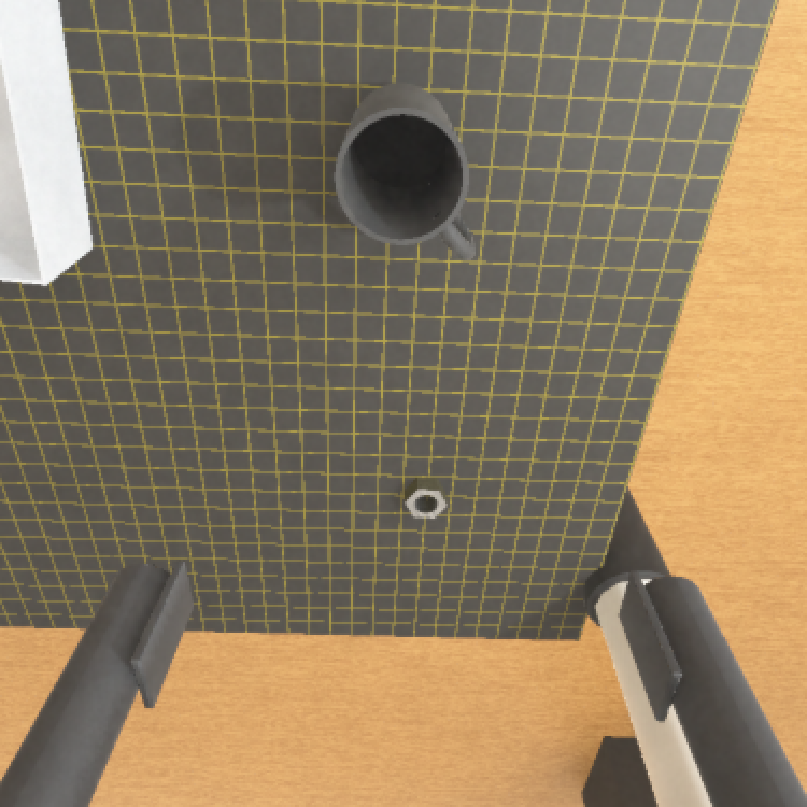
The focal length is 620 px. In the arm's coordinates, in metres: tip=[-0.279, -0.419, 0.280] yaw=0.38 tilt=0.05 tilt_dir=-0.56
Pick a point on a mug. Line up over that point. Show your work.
Mug: at (405, 171)
Spot straight below the gripper: (397, 191)
Offset right in the picture ≈ 0.006 m
Offset up in the picture ≈ 0.014 m
Picture right, in the arm's axes = (cos(yaw), sin(yaw)) = (cos(0.38), sin(0.38)) = (0.929, 0.371)
Picture up, in the arm's axes = (-sin(yaw), cos(yaw)) = (-0.371, 0.929)
Move = offset right · picture right + offset up · picture up = 0.006 · (0.929, 0.371) + 0.014 · (-0.371, 0.929) = (0.000, 0.015) m
Target = tip + move = (-0.279, -0.419) + (0.000, 0.015) = (-0.279, -0.404) m
Distance to move = √(0.000² + 0.015²) = 0.015 m
Already lined up (within 0.02 m)? 0.015 < 0.02, so yes
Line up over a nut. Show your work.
Nut: at (425, 506)
Spot straight below the gripper: (397, 191)
Offset right in the picture ≈ 0.027 m
Offset up in the picture ≈ -0.276 m
Picture right, in the arm's axes = (cos(yaw), sin(yaw)) = (cos(0.38), sin(0.38)) = (0.929, 0.371)
Picture up, in the arm's axes = (-sin(yaw), cos(yaw)) = (-0.371, 0.929)
Move = offset right · picture right + offset up · picture up = 0.027 · (0.929, 0.371) + (-0.276) · (-0.371, 0.929) = (0.127, -0.246) m
Target = tip + move = (-0.279, -0.419) + (0.127, -0.246) = (-0.152, -0.665) m
Distance to move = √(0.127² + (-0.246)²) = 0.277 m
Already lined up (within 0.02 m)? 0.277 ≥ 0.02, so no
